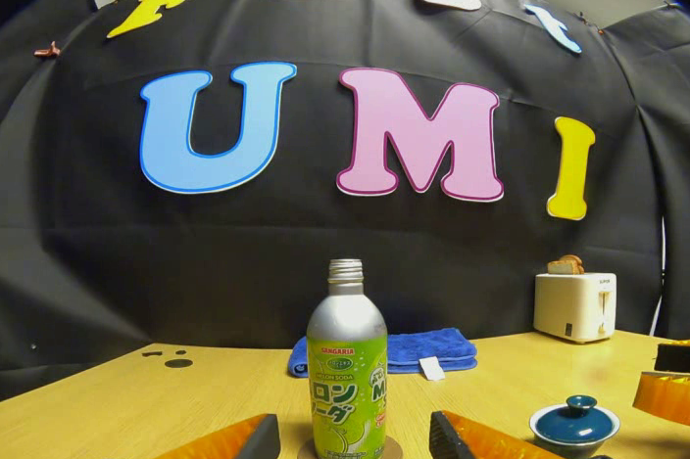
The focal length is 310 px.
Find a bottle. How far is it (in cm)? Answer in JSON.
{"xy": [346, 335], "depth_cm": 21.9}
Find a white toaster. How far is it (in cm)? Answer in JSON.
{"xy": [572, 296], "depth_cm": 55.2}
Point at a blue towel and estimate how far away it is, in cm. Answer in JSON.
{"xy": [442, 343], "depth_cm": 55.1}
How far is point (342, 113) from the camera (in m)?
0.511
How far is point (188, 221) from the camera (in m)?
0.520
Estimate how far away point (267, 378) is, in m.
0.456
